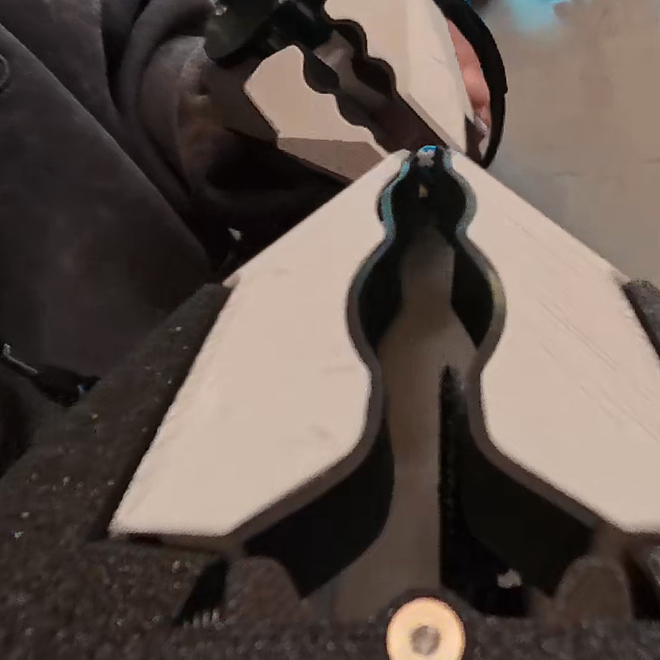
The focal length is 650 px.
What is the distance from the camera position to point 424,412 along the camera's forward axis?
0.261 meters

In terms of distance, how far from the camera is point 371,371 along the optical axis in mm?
83

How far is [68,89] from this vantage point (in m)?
0.348

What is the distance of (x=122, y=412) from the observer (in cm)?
8.3

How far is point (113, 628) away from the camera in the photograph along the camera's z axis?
6.5 cm

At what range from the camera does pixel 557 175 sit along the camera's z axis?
0.292m

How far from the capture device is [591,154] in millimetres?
286

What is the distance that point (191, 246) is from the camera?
0.369 meters

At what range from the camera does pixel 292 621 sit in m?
0.060
